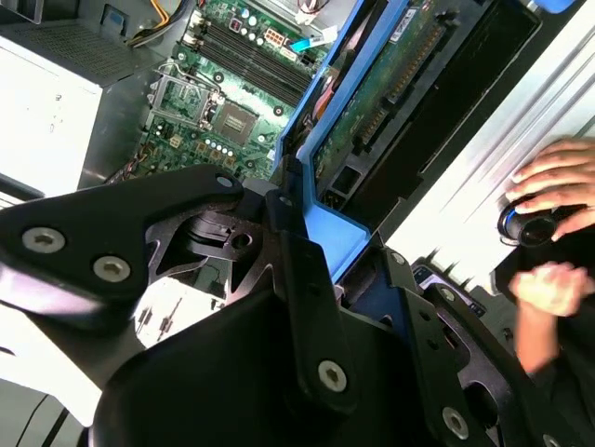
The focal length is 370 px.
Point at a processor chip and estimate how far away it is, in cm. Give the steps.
Position in the image: (234, 125)
Edges: (219, 115), (251, 131)
Span in pixels = √((251 − 219)² + (131 − 115)²) = 36 px
True span ≈ 4.1 cm
Depth = focal length × true span / span in pixels = 370 × 4.1 / 36 = 42.1 cm
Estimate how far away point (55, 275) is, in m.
0.061
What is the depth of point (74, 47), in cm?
30.6
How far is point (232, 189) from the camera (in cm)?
10.9
